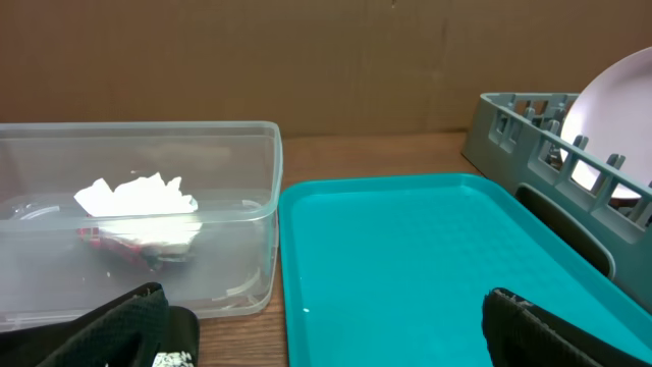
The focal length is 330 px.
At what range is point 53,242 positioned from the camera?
0.721 ft

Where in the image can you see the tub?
(246, 205)

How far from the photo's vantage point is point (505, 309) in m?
0.09

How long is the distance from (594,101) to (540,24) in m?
0.22

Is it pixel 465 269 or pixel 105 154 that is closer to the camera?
pixel 465 269

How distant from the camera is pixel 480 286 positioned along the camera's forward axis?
0.32m

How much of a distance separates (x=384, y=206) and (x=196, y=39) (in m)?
0.39

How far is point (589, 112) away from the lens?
17.65 inches

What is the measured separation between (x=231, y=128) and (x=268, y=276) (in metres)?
0.18

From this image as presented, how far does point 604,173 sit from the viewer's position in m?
0.34

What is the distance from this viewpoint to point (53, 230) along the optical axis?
21.4cm

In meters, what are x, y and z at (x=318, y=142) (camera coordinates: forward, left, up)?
(0.597, 0.017, 0.076)

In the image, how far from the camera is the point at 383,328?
274 mm

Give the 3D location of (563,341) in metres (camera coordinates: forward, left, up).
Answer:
(0.065, -0.047, -0.031)

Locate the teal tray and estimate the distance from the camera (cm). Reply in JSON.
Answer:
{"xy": [408, 266], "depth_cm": 33.6}

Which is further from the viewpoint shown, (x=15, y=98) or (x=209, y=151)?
(x=15, y=98)

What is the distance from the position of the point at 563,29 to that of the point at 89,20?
0.79 meters

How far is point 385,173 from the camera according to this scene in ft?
1.66

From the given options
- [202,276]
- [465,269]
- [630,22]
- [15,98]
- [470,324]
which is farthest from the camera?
[630,22]
